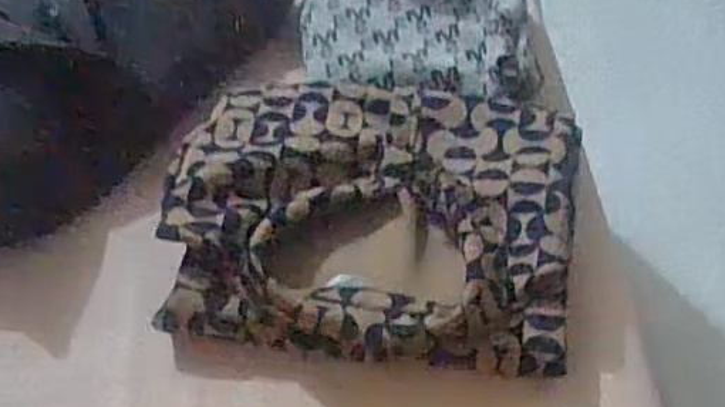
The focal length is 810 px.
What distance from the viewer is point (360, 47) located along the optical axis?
83.1 cm

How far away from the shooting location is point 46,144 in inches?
30.41

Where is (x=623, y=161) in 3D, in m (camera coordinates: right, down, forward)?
(0.660, -0.106, 2.010)

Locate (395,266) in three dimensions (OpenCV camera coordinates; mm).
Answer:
(28, 53, 679)

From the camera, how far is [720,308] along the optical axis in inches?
75.27

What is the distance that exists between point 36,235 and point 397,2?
42.4 cm

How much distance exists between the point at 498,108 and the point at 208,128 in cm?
26.8

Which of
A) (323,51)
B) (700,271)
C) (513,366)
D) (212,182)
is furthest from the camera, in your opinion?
(700,271)

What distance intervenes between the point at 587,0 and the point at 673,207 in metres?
0.553

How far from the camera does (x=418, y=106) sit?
2.501 feet

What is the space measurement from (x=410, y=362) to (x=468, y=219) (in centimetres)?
12.3

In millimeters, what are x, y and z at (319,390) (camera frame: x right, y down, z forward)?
(-33, 147, 642)

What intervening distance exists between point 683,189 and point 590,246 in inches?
52.68

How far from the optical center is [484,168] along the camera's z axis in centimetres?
71.8

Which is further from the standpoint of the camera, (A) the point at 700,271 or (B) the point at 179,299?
(A) the point at 700,271

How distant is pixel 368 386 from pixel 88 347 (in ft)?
0.756

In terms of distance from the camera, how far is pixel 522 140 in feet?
2.397

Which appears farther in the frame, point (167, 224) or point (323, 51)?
point (323, 51)

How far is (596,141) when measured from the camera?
79.31 inches

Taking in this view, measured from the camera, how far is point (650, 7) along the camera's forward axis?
190.9 centimetres

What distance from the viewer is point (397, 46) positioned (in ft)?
2.710

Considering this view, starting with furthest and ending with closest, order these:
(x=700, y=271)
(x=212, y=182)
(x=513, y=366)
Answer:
(x=700, y=271) → (x=212, y=182) → (x=513, y=366)

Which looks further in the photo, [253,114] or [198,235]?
[253,114]
